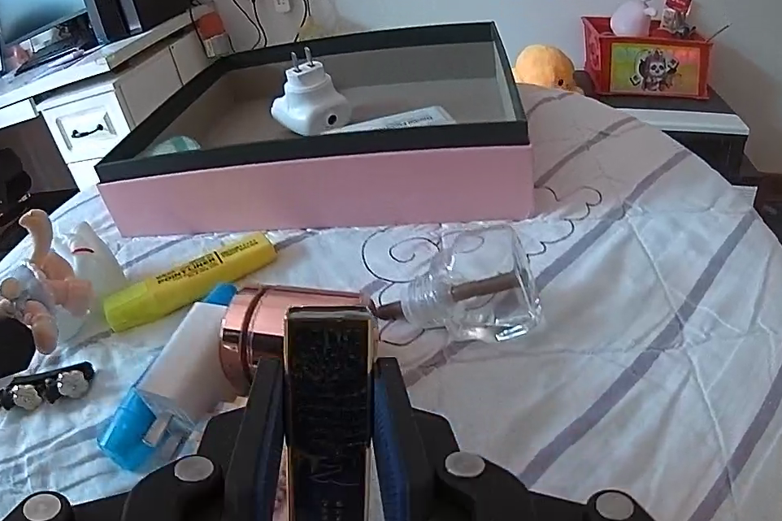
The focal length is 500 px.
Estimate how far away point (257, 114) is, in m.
0.472
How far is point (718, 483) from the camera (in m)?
0.120
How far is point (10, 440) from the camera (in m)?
0.205
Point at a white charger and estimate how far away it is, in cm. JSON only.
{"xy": [308, 109], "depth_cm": 37.5}
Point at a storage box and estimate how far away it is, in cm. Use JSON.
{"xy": [656, 65], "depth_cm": 98.4}
